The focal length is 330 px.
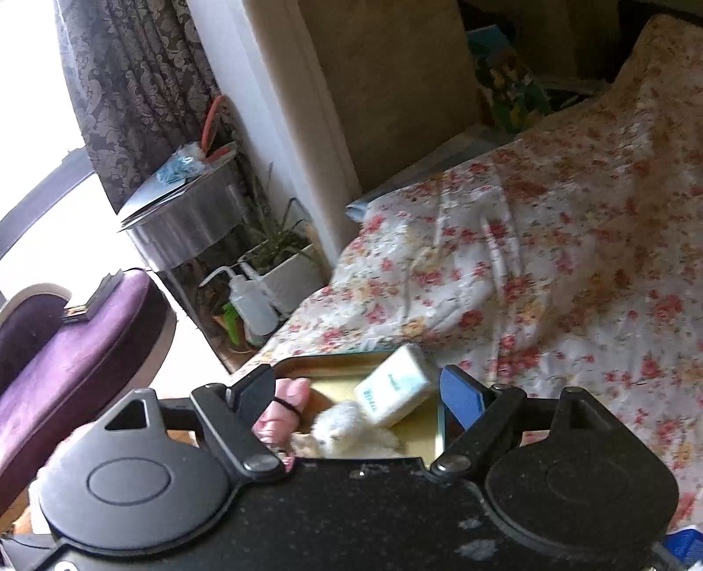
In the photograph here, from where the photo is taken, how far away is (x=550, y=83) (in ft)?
2.279

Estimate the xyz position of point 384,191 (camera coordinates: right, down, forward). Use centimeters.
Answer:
(3.3, -14.0, 45.6)

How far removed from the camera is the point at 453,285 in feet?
1.077

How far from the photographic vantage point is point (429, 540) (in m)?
0.038

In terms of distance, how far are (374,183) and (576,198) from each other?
0.954 feet

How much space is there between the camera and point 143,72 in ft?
1.924

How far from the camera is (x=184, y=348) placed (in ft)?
3.613

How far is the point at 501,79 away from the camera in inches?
22.59

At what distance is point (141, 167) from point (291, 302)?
614mm

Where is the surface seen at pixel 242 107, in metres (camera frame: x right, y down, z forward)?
(-0.226, -0.346, 0.528)

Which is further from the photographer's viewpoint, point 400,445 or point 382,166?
point 382,166

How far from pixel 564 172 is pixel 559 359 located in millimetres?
263

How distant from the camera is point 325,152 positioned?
0.414 m

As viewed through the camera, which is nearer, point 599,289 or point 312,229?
point 599,289

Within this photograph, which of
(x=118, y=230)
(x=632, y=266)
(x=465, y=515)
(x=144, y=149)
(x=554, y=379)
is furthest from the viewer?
(x=144, y=149)

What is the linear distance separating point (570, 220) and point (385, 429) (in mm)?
299

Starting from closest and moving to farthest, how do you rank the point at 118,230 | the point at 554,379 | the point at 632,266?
the point at 554,379 → the point at 632,266 → the point at 118,230

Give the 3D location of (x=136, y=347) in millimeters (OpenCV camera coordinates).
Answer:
(-525, 138, 630)

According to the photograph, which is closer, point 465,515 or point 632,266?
point 465,515

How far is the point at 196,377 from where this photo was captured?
97.4 centimetres

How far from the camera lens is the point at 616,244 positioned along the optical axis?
0.295 metres

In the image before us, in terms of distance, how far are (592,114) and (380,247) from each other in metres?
0.525

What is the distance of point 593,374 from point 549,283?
104 mm
